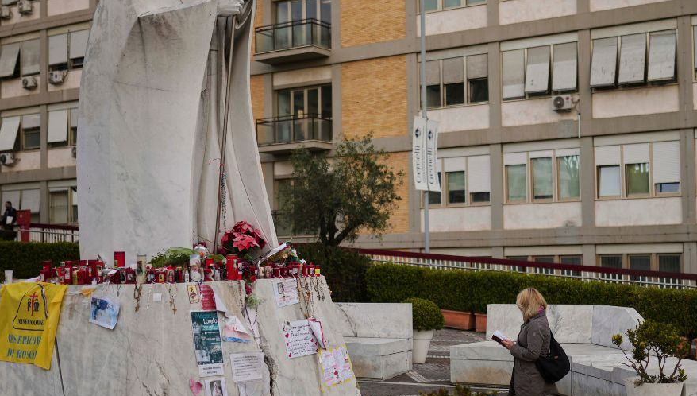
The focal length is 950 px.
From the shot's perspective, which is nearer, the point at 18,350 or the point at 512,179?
the point at 18,350

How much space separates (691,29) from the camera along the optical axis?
2740 centimetres

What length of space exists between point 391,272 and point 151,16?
49.6 ft

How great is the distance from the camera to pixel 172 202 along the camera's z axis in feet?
28.3

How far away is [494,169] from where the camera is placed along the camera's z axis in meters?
30.6

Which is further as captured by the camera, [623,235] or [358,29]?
[358,29]

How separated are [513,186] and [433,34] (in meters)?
5.90

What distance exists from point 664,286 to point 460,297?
449 cm

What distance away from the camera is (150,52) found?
866 cm

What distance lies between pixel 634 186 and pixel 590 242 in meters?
2.16

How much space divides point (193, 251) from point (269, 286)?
0.73 m

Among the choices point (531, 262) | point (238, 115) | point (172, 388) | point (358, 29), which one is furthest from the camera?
point (358, 29)

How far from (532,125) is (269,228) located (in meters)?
21.8

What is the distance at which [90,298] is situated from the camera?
7850mm

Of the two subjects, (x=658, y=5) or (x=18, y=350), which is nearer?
(x=18, y=350)

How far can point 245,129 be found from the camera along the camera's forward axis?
31.3 ft

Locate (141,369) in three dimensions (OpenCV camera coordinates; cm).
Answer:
(-161, 134, 752)

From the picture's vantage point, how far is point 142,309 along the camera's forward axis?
7.66 meters

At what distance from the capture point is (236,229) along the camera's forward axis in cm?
911

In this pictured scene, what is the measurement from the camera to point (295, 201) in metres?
26.0

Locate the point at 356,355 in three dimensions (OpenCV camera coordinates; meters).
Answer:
(0.11, 2.28, 13.80)

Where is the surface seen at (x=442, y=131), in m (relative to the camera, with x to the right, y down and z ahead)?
(3.18, -2.24, 32.02)

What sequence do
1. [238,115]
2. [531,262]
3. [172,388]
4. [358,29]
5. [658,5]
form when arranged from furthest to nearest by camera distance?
[358,29], [658,5], [531,262], [238,115], [172,388]
